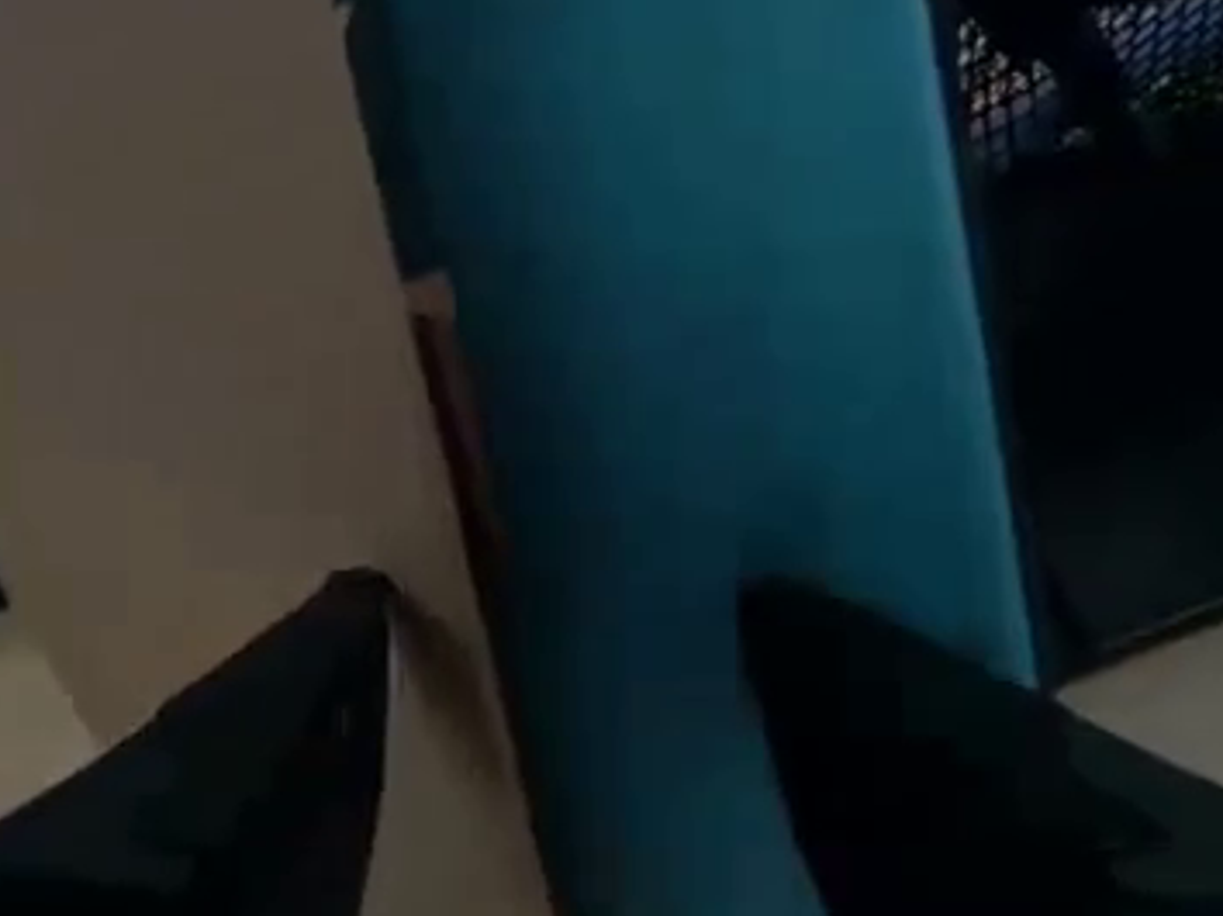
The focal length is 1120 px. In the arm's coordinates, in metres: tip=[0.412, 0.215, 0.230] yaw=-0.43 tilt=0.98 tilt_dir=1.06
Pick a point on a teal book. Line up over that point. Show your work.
Teal book: at (685, 316)
Spot straight below the gripper: (571, 623)
Offset right in the picture ≈ 0.005 m
Offset up in the picture ≈ 0.012 m
Picture right, in the arm's axes = (cos(yaw), sin(yaw)) = (cos(-0.43), sin(-0.43)) = (0.909, -0.417)
Picture up, in the arm's axes = (-sin(yaw), cos(yaw)) = (0.417, 0.909)
Move = offset right × picture right + offset up × picture up = 0.005 × (0.909, -0.417) + 0.012 × (0.417, 0.909) = (0.010, 0.009) m
Goal = tip + move = (0.412, 0.215) + (0.010, 0.009) = (0.422, 0.224) m
Distance to move = √(0.010² + 0.009²) = 0.013 m
Already lined up (within 0.02 m)? 0.013 < 0.02, so yes
